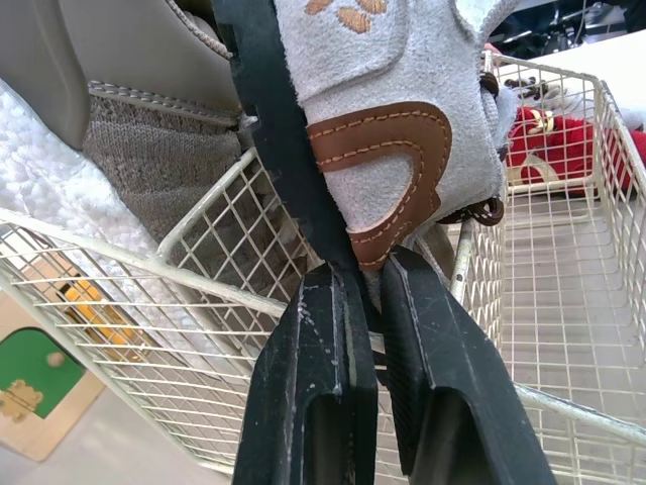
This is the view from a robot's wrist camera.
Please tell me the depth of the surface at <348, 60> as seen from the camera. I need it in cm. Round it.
7 centimetres
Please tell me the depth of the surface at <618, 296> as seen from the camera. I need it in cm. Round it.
26 centimetres
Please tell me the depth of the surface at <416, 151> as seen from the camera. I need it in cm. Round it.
8 centimetres
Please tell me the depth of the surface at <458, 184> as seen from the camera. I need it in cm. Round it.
9 centimetres
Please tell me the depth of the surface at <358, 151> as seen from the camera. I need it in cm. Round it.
8 centimetres
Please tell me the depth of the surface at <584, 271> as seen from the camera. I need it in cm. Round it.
28 centimetres
